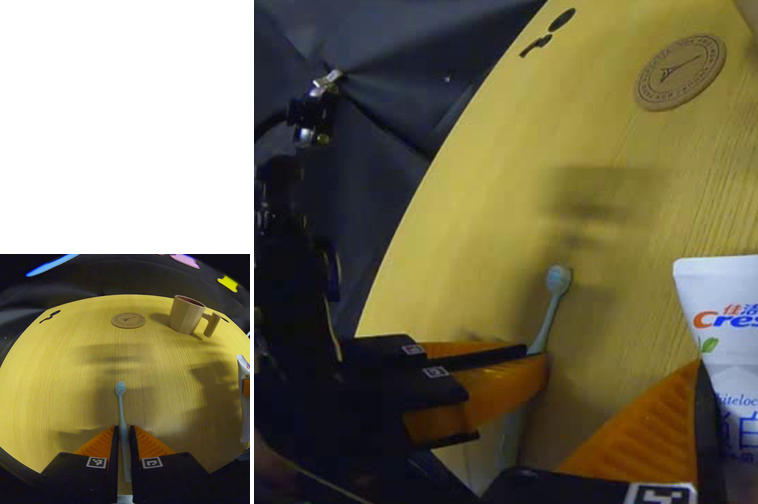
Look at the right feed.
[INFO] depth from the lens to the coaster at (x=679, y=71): 0.316 metres
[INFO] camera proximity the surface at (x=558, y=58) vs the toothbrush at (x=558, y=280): The toothbrush at (x=558, y=280)
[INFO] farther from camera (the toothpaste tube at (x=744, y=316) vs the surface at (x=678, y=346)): The surface at (x=678, y=346)
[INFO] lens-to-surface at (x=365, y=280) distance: 1.381 metres
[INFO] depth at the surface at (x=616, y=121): 0.357 metres
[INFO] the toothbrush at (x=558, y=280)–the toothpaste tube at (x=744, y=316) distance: 0.189 metres
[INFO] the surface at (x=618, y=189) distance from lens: 0.314 metres
